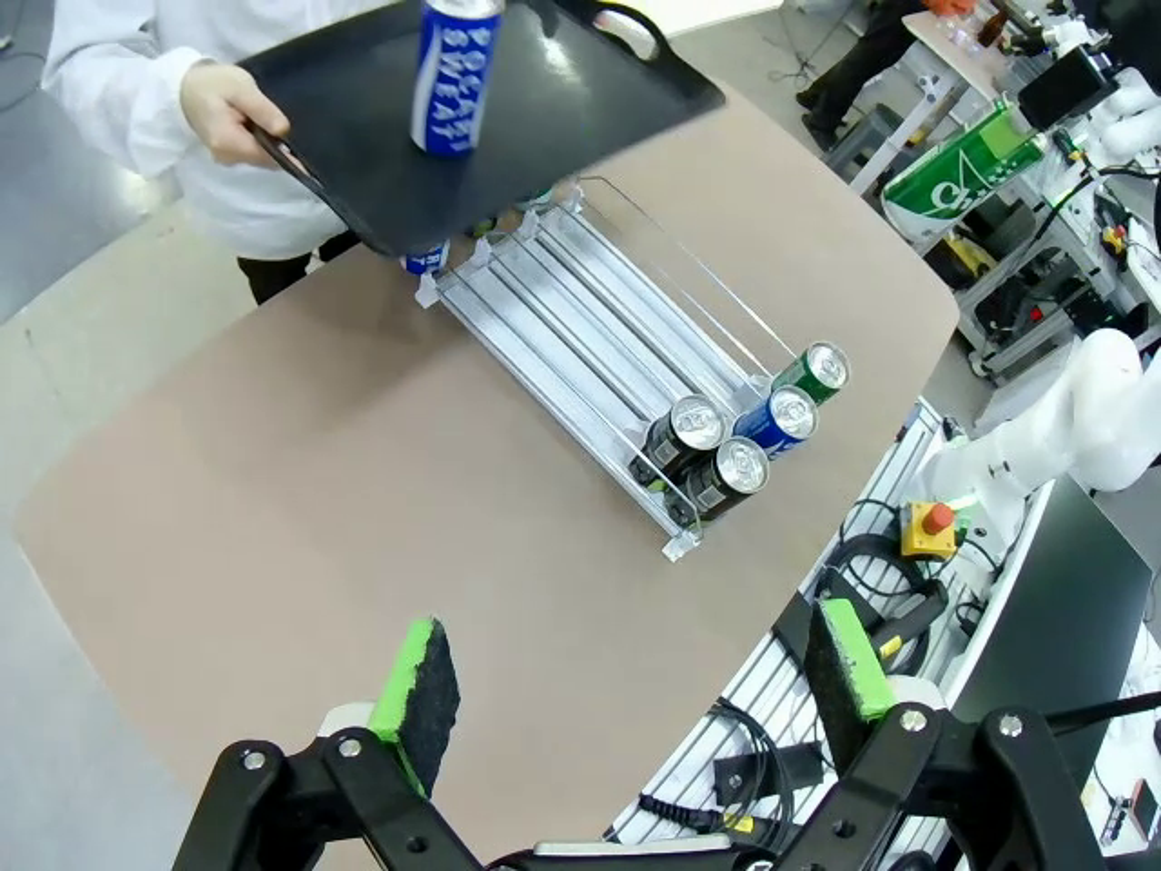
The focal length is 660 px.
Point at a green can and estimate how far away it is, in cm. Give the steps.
Location: (820, 372)
Edge pixels: (797, 359), (829, 396)
Size in the image = sqrt((829 - 797)**2 + (396 - 359)**2) = 49 px
Actual size ~ 4.7 cm
Depth = focal length * actual size / size in the image = 660 * 4.7 / 49 = 63.3 cm
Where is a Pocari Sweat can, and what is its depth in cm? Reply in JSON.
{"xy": [461, 28], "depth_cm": 39.6}
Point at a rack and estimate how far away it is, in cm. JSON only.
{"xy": [563, 294], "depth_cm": 70.7}
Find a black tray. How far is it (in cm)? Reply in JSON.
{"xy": [574, 98], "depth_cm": 58.0}
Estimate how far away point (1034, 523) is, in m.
0.933
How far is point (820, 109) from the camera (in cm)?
239.2
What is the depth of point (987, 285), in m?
2.004
